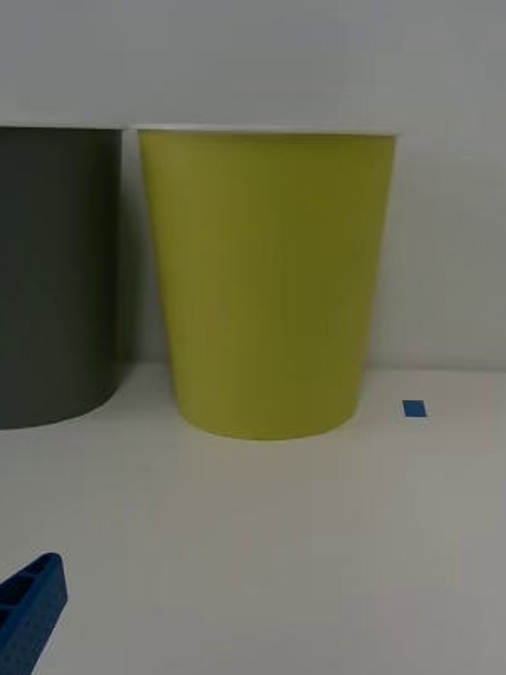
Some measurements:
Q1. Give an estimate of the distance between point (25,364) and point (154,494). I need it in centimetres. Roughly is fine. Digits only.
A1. 16

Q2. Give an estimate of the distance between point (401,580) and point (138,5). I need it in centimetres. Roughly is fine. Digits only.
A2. 51

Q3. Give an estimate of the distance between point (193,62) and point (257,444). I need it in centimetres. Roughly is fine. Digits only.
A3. 34

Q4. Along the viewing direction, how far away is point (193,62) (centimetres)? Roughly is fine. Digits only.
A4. 60

